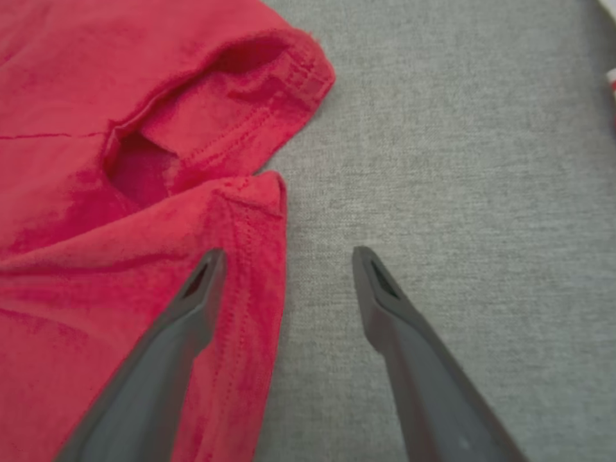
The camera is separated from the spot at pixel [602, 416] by 10 centimeters.
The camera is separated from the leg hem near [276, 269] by 11 centimeters.
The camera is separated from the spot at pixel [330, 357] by 11 centimeters.
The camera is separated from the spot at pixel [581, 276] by 11 centimeters.
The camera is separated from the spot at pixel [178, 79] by 11 centimeters.
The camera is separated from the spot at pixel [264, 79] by 12 centimeters.
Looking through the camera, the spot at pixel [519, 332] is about 11 centimeters away.
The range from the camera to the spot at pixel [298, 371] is 11 centimeters.
